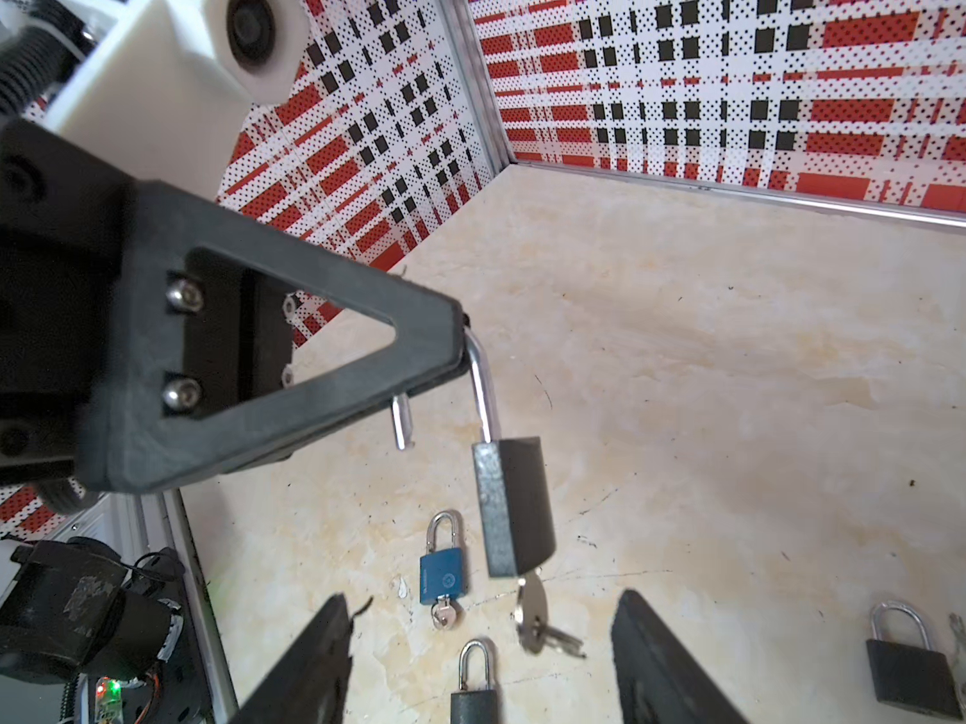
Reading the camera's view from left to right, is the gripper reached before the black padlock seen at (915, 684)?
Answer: yes
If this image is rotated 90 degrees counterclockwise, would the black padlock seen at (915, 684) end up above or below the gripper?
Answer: above
